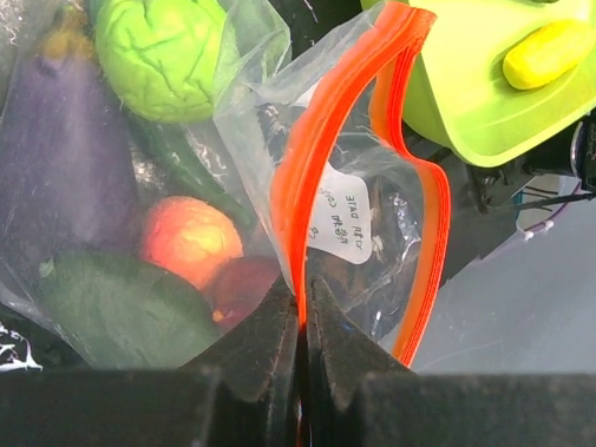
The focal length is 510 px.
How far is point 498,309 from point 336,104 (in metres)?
0.519

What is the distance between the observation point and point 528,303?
0.603 meters

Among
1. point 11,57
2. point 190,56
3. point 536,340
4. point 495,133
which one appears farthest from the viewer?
point 536,340

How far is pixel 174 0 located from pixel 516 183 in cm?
41.6

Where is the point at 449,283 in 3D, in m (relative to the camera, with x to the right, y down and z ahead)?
(0.153, 0.061, 0.512)

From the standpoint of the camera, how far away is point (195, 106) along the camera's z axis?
261mm

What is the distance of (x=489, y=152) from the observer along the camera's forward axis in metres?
0.403

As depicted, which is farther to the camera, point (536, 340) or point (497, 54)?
point (536, 340)

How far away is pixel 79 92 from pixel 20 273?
10.9 cm

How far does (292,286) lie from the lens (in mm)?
115

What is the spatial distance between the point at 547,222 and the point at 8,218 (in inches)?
21.24

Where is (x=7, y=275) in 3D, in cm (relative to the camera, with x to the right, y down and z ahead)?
(-16.7, 3.0, 29.6)

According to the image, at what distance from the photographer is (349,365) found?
0.080 m

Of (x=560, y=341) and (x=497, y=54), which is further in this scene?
(x=560, y=341)

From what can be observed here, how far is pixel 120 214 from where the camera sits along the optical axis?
0.296 m

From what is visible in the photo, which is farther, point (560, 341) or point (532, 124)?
point (560, 341)

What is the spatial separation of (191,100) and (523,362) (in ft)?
1.785

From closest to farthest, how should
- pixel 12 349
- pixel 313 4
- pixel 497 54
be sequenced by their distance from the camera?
pixel 12 349
pixel 313 4
pixel 497 54

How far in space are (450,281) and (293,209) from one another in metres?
0.434

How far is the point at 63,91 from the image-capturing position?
0.286 meters

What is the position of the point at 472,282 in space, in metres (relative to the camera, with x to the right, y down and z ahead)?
(0.185, 0.062, 0.534)

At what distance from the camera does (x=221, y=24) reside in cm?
25.6

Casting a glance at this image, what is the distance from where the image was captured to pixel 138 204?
0.296 m
